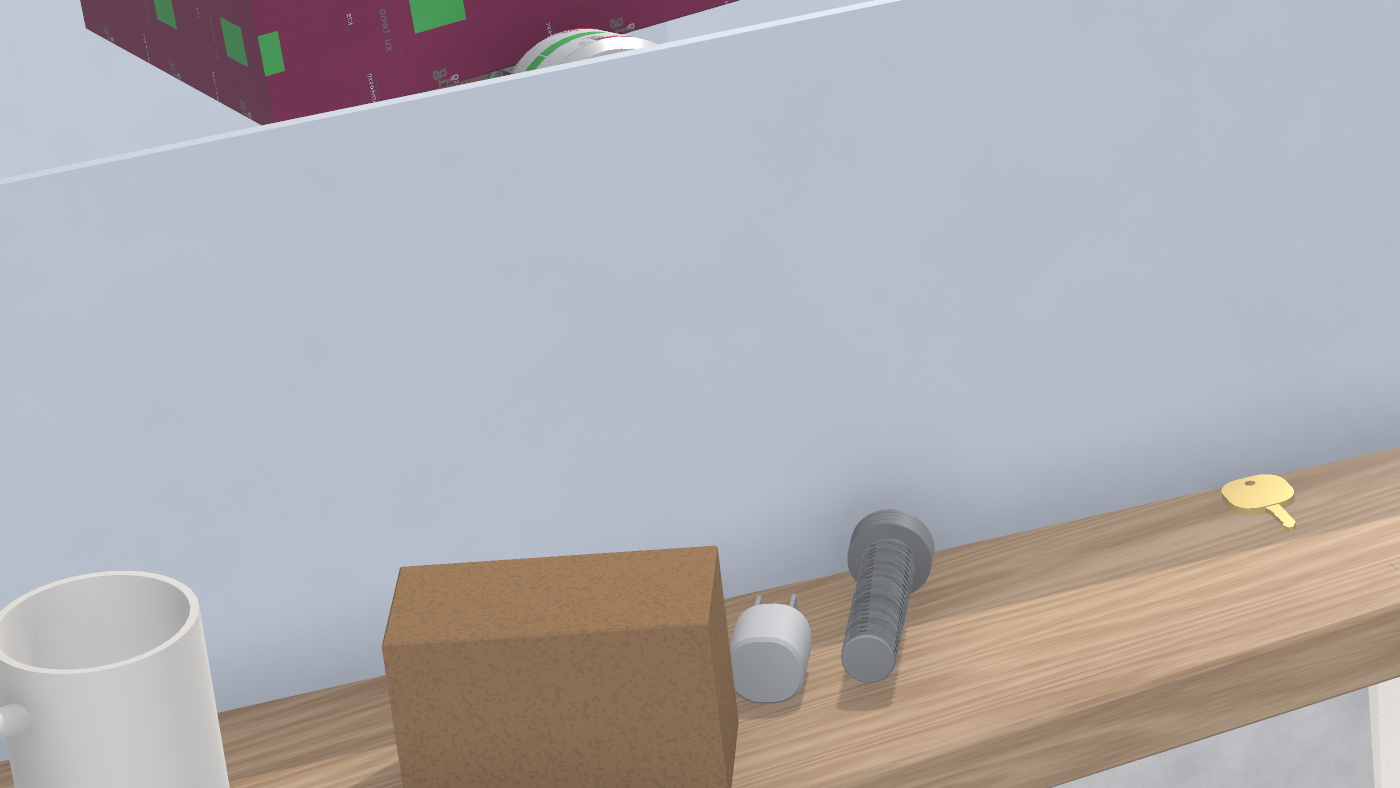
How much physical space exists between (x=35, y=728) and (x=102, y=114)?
53.9 centimetres

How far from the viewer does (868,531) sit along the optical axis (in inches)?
79.13

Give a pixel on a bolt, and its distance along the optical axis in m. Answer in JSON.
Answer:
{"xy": [883, 588], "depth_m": 1.976}

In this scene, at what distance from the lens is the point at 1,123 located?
230.9cm

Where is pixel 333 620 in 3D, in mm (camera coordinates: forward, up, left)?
(1996, -82, 133)

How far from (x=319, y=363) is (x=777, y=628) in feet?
0.615

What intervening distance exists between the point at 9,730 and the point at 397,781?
16.8cm

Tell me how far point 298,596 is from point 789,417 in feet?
0.625

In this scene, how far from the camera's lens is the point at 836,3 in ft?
7.836

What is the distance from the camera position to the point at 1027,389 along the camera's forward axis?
203.3 centimetres

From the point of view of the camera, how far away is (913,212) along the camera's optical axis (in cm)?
199.2

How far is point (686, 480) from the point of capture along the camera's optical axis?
6.597ft

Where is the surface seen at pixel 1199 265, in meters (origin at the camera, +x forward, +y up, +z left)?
(2.032, 0.047, -0.184)

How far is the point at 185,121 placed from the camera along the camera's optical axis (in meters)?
2.330

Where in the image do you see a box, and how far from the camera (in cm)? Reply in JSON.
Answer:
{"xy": [563, 672], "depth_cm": 187.8}

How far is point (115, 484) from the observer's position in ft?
6.401

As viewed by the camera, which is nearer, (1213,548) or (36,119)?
(1213,548)

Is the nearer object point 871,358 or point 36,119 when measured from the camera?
point 871,358

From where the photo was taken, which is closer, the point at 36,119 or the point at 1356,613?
the point at 1356,613
